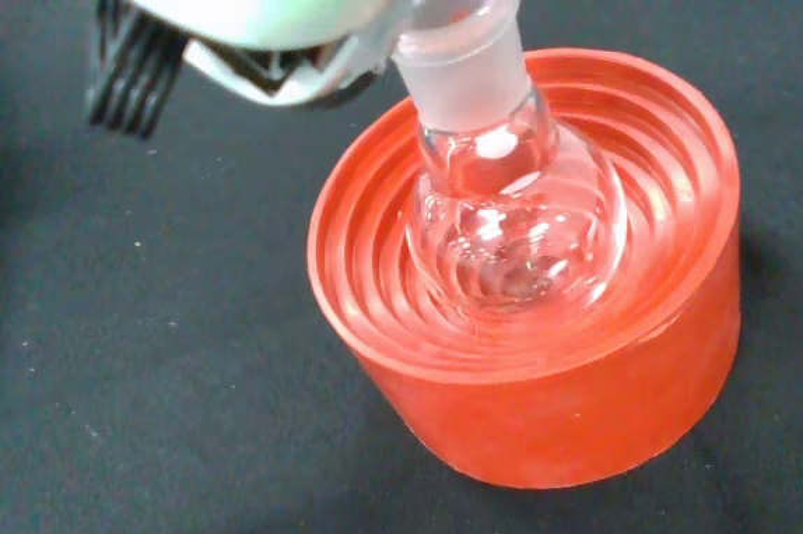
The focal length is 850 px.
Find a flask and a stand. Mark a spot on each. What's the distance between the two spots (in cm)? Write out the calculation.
Flask: at (516, 210), depth ≈ 17.6 cm
Stand: at (560, 379), depth ≈ 16.0 cm
Difference in the image plane ≈ 3.5 cm
Depth difference = 17.6 - 16.0 = 1.6 cm
Distance = √(difference in the image plane² + depth difference²) = √(3.5² + 1.6²) = 3.8 cm
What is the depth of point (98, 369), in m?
0.263
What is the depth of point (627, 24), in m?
0.285
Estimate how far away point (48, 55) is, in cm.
38.0
